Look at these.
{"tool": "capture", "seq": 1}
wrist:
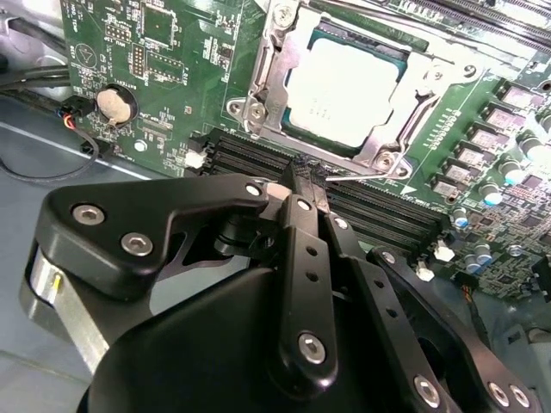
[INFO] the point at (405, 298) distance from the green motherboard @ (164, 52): 15.6cm
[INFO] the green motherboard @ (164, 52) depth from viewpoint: 16.9cm
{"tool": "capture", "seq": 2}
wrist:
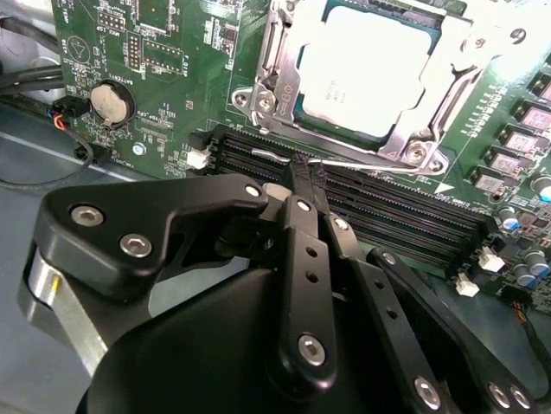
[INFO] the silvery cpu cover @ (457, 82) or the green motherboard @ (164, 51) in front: the silvery cpu cover
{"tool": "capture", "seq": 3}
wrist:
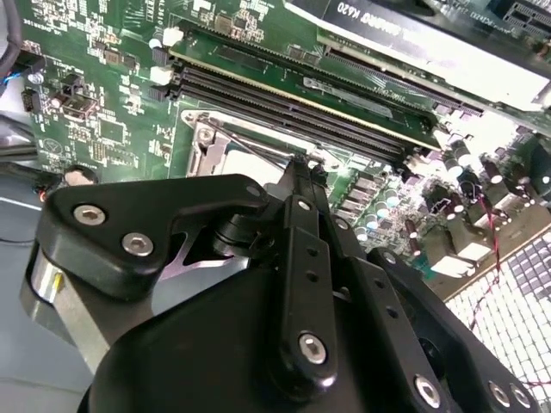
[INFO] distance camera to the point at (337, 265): 10.4cm
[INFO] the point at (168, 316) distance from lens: 6.4cm
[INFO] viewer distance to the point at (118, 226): 7.4cm
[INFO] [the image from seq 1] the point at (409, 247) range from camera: 20.6cm
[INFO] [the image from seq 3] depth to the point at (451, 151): 20.2cm
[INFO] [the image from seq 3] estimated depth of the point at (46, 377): 19.6cm
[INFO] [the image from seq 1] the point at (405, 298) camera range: 10.5cm
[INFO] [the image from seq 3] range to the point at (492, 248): 21.8cm
